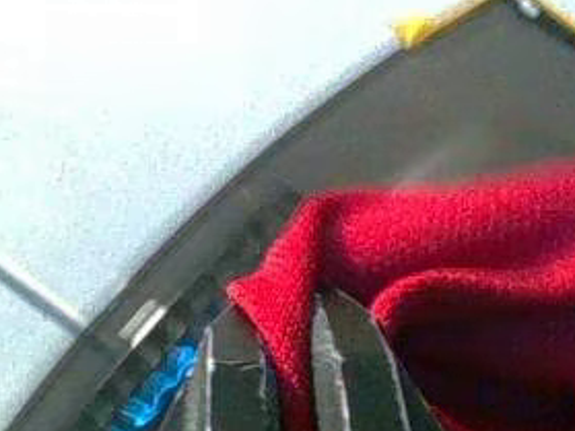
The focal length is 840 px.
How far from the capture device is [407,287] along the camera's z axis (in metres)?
0.10

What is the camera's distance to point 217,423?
0.272 ft

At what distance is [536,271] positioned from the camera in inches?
4.15

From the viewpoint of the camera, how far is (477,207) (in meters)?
0.11

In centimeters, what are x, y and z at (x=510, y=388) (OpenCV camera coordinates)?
(2.8, 2.2, 11.1)

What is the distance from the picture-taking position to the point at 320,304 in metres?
0.09

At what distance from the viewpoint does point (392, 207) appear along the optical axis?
0.361 feet

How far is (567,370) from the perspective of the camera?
0.11 meters

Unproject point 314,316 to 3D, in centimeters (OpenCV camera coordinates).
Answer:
(0.3, 1.1, 9.1)

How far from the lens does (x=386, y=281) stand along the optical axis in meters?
0.10

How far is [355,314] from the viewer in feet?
0.29

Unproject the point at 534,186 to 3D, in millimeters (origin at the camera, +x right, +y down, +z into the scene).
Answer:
(31, -4, 112)
